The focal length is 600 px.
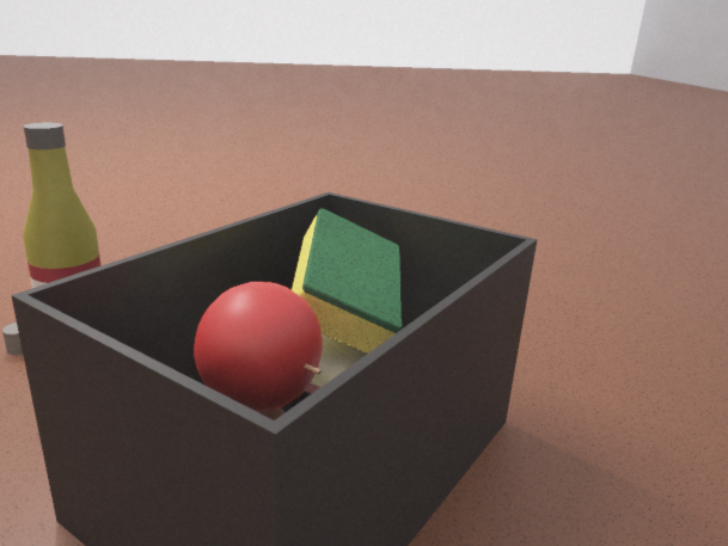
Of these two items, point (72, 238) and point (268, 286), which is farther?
point (72, 238)

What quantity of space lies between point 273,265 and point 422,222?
13.3 cm

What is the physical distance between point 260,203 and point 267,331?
2.681 feet

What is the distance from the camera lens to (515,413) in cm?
54.6

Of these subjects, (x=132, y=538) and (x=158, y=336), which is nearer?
(x=132, y=538)

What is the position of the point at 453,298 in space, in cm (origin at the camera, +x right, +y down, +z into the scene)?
(5.3, 1.5, 36.1)

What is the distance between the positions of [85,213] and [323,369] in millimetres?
280

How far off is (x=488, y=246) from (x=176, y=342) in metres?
0.253

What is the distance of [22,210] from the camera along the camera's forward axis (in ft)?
3.313

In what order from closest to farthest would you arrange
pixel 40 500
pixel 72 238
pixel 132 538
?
pixel 132 538
pixel 40 500
pixel 72 238

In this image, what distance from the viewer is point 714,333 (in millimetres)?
714

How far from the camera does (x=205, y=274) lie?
45.1 cm

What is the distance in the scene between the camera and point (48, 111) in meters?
1.992

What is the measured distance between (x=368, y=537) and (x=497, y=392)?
0.187 m

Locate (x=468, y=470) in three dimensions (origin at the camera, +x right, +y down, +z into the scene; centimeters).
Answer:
(8.1, 15.4, 47.3)

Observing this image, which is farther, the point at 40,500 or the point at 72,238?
the point at 72,238

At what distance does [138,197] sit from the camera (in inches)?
43.79

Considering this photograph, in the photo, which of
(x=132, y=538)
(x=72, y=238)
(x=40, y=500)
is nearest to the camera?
(x=132, y=538)

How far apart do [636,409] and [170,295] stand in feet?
1.396

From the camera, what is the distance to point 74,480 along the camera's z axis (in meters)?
0.361

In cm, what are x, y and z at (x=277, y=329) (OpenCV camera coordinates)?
(-4.7, 3.1, 32.6)

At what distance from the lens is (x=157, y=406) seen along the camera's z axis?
11.01 inches

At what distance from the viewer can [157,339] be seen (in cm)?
42.7
